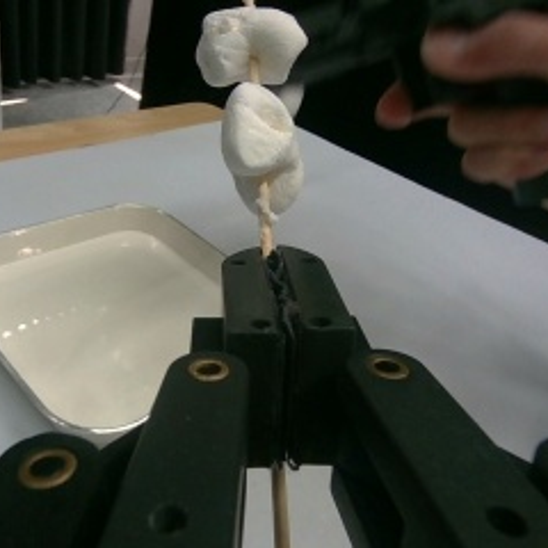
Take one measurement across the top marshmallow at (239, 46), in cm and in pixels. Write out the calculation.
Physical span ≈ 2.5 cm
Edge pixels: (197, 46), (304, 46)
Span in the image = 304 − 197 = 107 px
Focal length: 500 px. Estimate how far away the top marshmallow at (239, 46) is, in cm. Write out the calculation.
Depth = focal length × physical span ÷ span in the image = 500 × 2.5 ÷ 107 = 11.7 cm
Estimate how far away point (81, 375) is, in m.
0.241
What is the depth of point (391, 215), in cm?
47.2
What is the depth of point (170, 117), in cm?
60.3
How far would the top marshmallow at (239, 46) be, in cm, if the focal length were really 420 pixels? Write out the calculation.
Depth = focal length × physical span ÷ span in the image = 420 × 2.5 ÷ 107 = 9.8 cm
